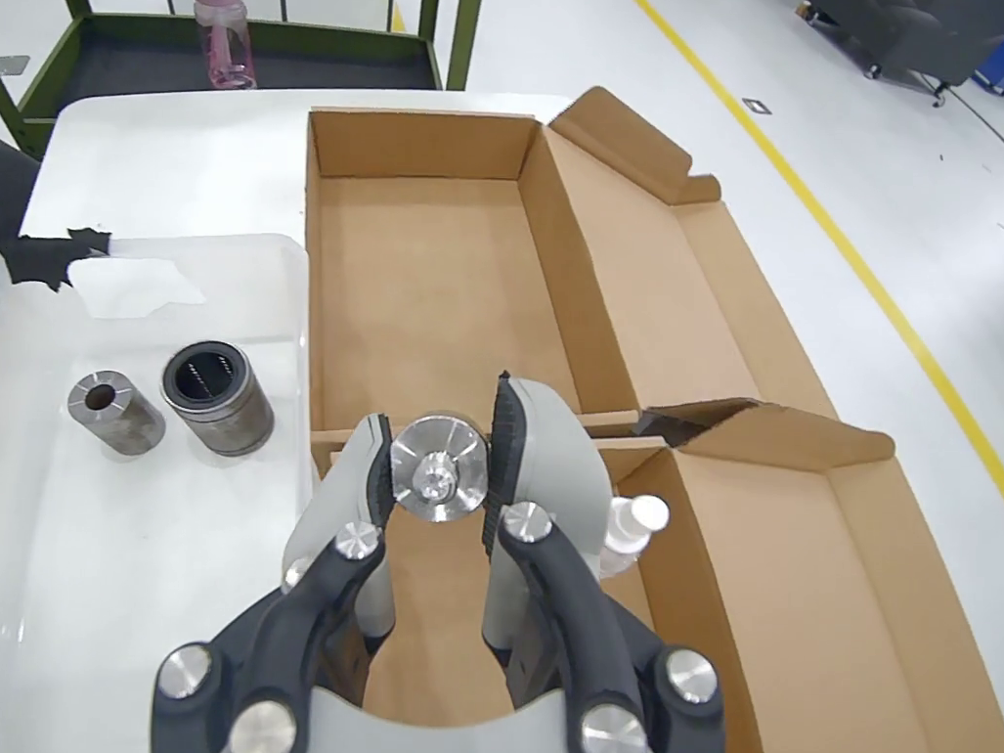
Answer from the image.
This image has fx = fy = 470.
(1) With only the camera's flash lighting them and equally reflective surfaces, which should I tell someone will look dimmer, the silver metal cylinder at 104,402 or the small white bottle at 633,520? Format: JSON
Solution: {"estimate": "the silver metal cylinder"}
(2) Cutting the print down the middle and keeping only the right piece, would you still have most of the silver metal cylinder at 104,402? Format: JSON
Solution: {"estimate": "no"}
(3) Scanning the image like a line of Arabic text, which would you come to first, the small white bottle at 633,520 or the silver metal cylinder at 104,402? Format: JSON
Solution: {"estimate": "the small white bottle"}
